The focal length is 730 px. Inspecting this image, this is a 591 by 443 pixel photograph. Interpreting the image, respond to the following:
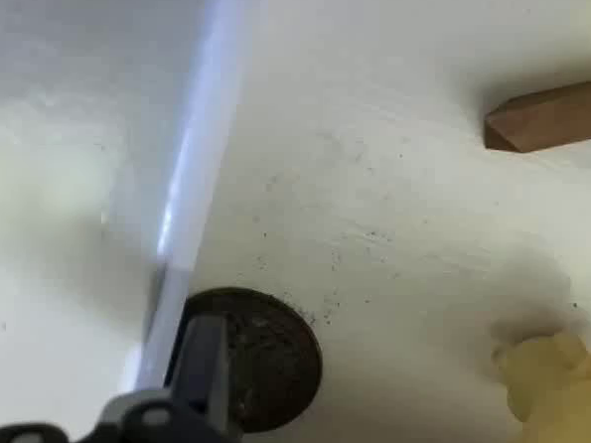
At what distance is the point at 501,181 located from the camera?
13.99 inches

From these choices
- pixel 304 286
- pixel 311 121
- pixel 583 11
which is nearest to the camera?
pixel 583 11

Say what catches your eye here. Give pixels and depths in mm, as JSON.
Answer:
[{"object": "brown block", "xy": [559, 116], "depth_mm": 328}]

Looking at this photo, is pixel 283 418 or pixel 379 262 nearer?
pixel 379 262

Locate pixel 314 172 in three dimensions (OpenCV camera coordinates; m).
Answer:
(0.009, -0.024, 0.364)

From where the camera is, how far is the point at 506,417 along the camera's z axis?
0.410 metres

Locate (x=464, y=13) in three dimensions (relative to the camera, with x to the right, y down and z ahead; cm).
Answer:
(7.4, -9.2, 32.6)

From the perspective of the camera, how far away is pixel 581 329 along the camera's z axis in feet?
1.255

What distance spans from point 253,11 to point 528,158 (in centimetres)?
14.7

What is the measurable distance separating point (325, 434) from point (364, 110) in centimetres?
19.6

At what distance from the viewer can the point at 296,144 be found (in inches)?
14.12

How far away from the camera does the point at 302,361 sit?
402mm

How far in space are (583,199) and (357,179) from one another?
0.109 m

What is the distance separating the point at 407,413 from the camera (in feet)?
1.364

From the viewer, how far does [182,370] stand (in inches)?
5.10

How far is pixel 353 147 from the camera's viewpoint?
0.356 m

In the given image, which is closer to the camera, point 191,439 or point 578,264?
point 191,439

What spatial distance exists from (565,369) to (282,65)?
0.197 metres
